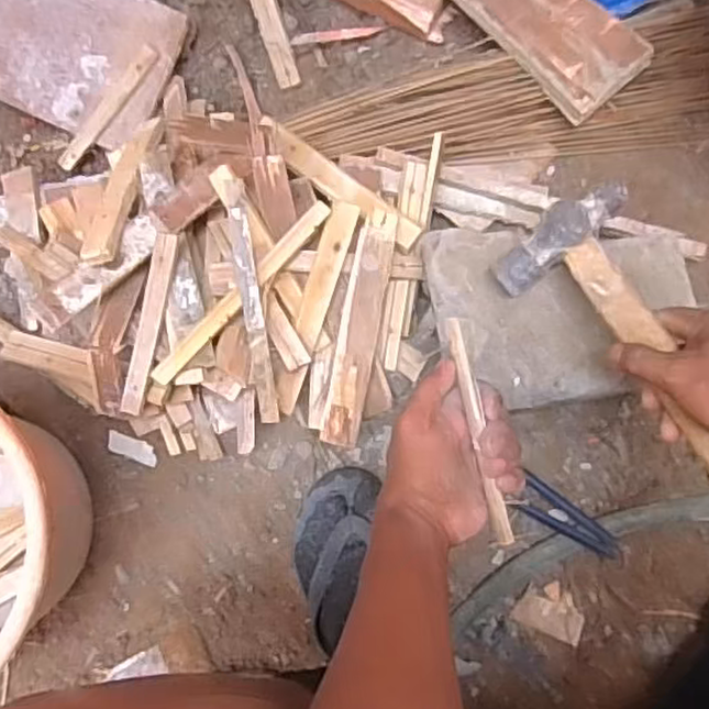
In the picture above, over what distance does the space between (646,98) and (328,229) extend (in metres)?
0.341

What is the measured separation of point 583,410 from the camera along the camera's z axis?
2.407 feet

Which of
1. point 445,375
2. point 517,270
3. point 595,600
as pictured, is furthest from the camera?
point 595,600

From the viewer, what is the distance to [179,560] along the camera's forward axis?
741 mm

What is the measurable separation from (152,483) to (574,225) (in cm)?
46.5

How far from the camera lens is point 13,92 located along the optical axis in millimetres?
815

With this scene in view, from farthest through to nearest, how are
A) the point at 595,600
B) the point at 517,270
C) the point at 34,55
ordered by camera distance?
the point at 34,55
the point at 595,600
the point at 517,270

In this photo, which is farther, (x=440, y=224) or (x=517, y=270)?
(x=440, y=224)

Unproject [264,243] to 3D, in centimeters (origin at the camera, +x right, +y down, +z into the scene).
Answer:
(-8.2, -10.1, 67.6)

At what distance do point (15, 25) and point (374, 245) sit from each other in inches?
19.37

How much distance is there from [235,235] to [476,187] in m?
0.246

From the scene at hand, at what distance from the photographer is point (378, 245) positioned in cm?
67.6

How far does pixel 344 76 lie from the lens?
2.664ft

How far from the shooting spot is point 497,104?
2.483 ft

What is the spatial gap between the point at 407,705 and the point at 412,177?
1.619 ft

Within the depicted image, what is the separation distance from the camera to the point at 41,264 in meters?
0.657

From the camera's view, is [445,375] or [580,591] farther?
[580,591]

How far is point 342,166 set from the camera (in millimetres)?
740

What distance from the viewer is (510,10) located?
0.738 metres

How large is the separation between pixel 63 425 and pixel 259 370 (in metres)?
0.261

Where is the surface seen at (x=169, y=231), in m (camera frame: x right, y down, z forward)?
(-0.162, -0.108, 0.648)

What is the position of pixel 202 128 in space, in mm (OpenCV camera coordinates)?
(-136, -202, 664)

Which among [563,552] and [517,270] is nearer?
[517,270]
